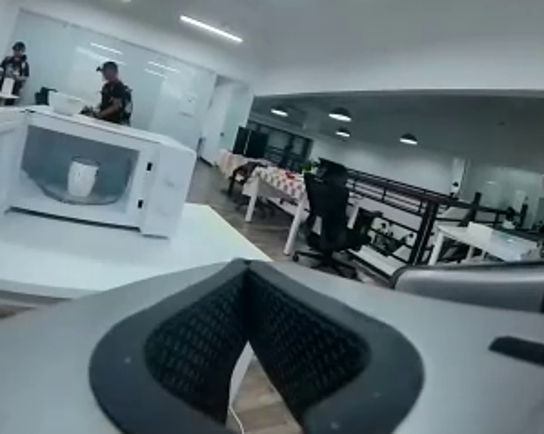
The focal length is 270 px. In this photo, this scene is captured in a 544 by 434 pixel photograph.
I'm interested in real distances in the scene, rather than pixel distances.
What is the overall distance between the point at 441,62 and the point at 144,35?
5.272m

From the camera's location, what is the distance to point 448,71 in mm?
2500

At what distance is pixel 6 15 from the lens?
2.701m

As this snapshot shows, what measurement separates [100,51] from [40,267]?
5633 mm

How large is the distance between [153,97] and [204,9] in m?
2.204

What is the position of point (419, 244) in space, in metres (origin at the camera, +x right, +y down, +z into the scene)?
(1.571, 0.352, 2.905)

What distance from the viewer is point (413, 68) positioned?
2.830 metres

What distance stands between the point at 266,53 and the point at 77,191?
5.942 meters

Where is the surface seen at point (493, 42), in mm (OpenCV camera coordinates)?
(2342, -1567, 2025)

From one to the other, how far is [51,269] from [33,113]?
0.343 metres

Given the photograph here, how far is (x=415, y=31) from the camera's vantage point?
106.63 inches

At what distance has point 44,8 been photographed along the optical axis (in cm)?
319.4

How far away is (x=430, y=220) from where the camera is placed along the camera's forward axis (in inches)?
111.99

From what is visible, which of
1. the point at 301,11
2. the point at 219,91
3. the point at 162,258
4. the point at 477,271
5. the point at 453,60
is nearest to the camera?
the point at 477,271

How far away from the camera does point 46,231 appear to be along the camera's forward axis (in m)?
0.513

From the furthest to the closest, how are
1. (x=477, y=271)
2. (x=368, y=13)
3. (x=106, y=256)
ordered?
(x=368, y=13) > (x=106, y=256) > (x=477, y=271)

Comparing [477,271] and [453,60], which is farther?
[453,60]

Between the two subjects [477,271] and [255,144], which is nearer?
[477,271]

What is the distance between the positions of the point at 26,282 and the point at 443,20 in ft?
12.859

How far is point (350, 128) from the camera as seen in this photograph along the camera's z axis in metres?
5.682

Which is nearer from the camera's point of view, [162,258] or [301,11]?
[162,258]

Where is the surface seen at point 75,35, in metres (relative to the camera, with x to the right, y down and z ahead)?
(-3.823, -3.265, 3.688)

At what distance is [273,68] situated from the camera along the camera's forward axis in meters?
5.152
